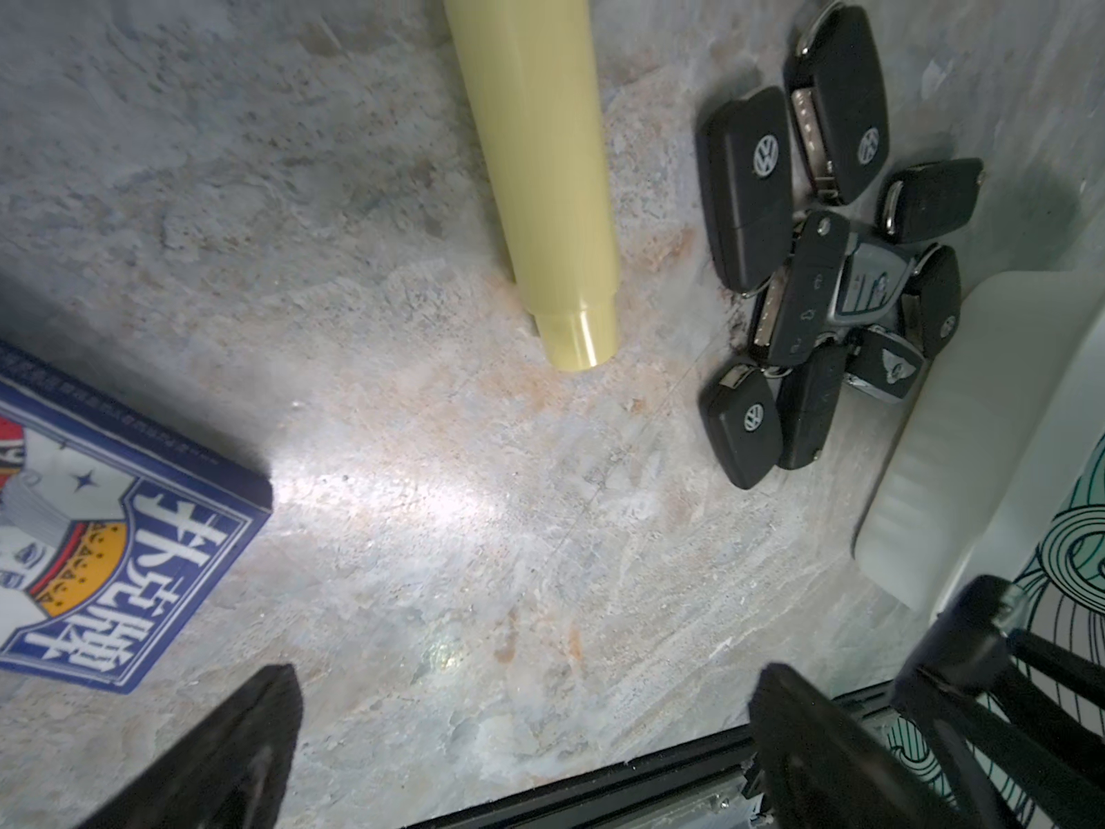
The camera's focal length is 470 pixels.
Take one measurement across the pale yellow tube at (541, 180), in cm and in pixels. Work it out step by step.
Real span ~ 3.1 cm
Edge pixels: (492, 188), (607, 171)
Apparent span = sqrt((607 - 492)**2 + (188 - 171)**2) = 116 px
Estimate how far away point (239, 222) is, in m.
0.113
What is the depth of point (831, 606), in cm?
38.9
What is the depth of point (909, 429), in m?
0.325
